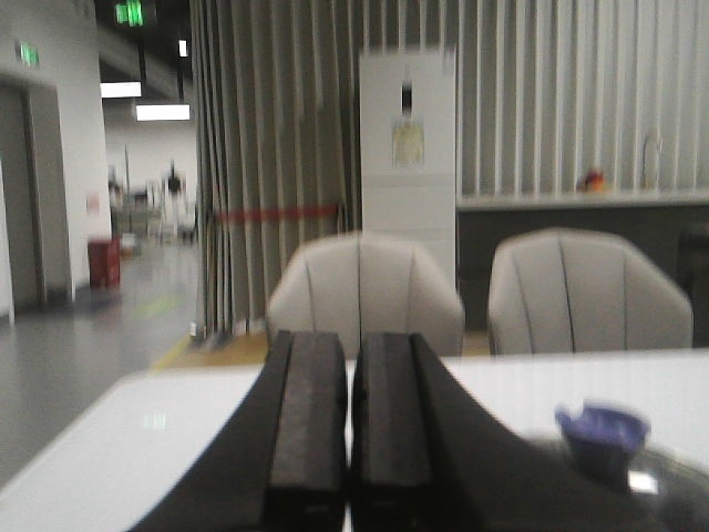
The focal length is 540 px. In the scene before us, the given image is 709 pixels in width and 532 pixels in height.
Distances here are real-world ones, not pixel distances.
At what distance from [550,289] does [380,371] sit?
1290 mm

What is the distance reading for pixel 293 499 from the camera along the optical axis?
76 millimetres

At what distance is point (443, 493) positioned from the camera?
3.04 inches

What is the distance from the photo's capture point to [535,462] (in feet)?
0.258

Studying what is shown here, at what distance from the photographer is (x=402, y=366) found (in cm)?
10.8

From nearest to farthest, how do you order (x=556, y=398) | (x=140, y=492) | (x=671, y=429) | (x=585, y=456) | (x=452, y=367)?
(x=585, y=456), (x=140, y=492), (x=671, y=429), (x=556, y=398), (x=452, y=367)

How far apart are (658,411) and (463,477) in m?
0.746

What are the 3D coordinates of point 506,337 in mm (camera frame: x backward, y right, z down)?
(-1208, 335, 207)

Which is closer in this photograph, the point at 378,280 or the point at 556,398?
the point at 556,398

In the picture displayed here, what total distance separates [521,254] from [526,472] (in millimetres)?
1293

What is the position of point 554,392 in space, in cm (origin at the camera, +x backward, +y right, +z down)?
(-76.5, 27.7, 20.7)

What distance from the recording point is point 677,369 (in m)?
0.838

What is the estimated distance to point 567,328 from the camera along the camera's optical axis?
1305mm

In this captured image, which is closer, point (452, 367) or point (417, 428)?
point (417, 428)

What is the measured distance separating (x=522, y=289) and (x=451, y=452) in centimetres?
126.8

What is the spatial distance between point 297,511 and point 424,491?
0.019m

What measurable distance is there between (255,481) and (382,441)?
0.023 meters

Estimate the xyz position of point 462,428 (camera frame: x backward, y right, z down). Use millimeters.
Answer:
(-85, 17, 29)

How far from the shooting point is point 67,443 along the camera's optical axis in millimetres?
637

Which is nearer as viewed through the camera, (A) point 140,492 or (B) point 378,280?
(A) point 140,492

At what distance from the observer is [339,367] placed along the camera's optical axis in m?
0.107

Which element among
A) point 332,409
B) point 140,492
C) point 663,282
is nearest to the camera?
point 332,409

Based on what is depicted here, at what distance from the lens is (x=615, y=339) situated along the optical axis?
4.196 ft
